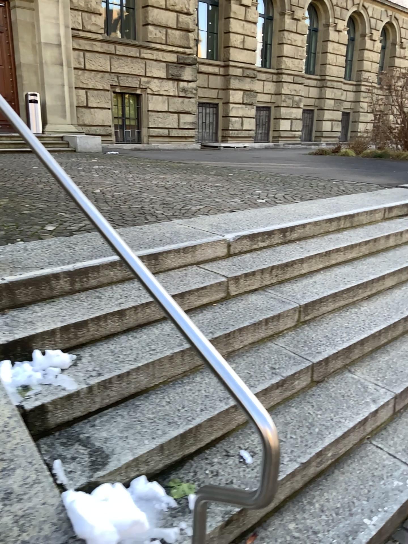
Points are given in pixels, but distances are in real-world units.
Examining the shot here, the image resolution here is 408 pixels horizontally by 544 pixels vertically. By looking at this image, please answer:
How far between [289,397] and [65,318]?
3.93ft

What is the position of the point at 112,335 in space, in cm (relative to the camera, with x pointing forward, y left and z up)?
(228, 46, -35)

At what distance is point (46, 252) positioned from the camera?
268 cm

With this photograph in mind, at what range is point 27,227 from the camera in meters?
3.30

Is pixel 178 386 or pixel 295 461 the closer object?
pixel 295 461

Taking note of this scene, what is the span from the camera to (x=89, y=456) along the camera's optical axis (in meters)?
1.68

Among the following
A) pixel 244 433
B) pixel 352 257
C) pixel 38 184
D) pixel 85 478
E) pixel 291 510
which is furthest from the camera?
pixel 38 184

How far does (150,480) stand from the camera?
179 centimetres

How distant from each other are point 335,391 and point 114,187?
11.1 ft

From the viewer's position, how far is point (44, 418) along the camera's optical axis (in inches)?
70.3

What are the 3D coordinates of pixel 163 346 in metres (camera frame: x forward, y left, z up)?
(2.23, 0.20, -0.40)

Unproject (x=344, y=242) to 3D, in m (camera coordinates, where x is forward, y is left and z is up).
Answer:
(3.80, -1.20, 0.20)

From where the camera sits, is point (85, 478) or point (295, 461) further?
point (295, 461)

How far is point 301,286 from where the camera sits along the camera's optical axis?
3117 millimetres

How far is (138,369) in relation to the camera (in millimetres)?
2055

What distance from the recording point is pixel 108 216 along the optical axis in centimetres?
361

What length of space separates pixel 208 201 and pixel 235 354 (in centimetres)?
236

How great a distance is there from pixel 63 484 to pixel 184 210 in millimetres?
2814

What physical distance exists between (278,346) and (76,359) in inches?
45.0

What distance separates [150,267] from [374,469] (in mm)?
1625

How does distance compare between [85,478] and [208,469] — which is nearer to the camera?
[85,478]

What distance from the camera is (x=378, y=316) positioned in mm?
3098

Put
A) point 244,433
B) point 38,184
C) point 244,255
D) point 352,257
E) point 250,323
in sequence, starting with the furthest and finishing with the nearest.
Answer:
point 38,184
point 352,257
point 244,255
point 250,323
point 244,433
